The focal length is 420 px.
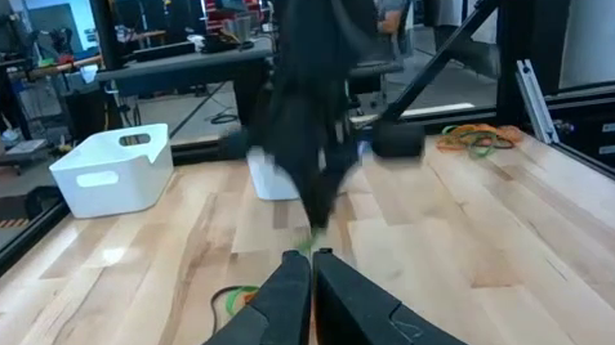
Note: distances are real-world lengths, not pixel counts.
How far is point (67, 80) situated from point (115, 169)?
3751 mm

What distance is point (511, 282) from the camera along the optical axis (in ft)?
1.187

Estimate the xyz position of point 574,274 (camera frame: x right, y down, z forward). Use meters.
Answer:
(0.223, 0.087, 0.364)

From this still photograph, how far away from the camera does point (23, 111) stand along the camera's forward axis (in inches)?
137.15

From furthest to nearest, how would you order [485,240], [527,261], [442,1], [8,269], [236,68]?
[442,1] > [236,68] > [8,269] > [485,240] > [527,261]

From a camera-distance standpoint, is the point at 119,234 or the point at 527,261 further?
the point at 119,234

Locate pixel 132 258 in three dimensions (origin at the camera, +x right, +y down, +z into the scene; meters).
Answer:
(-0.202, 0.099, 0.461)

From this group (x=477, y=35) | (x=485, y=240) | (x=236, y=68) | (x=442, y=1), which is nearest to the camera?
(x=485, y=240)

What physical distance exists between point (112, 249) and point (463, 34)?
0.623 metres

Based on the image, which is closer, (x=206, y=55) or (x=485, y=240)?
(x=485, y=240)

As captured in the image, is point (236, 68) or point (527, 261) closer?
point (527, 261)

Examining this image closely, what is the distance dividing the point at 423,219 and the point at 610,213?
0.184 metres

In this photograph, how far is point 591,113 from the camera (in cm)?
75.4

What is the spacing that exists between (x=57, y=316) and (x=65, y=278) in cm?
6.9

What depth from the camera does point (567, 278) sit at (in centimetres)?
36.1

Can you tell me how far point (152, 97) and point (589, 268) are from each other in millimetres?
993

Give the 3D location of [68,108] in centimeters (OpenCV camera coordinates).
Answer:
(-192.6, -51.6, 323.8)

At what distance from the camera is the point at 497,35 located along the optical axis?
72.1 centimetres

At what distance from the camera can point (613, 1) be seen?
3583 millimetres

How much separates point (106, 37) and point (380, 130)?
0.933m

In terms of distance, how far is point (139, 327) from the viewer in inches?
13.69

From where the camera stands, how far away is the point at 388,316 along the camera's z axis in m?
0.070

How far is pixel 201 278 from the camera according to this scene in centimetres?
41.0
